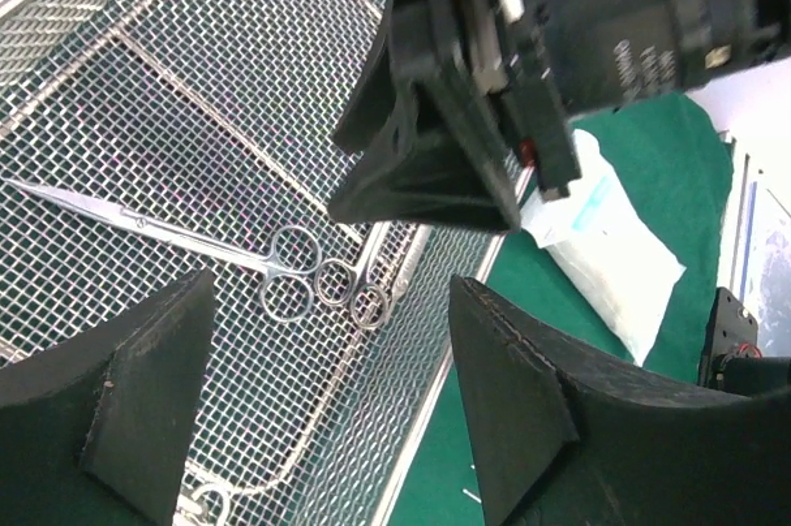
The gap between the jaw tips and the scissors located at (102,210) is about 163 millimeters.
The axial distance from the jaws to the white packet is 160 millimeters.
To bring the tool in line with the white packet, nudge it right.
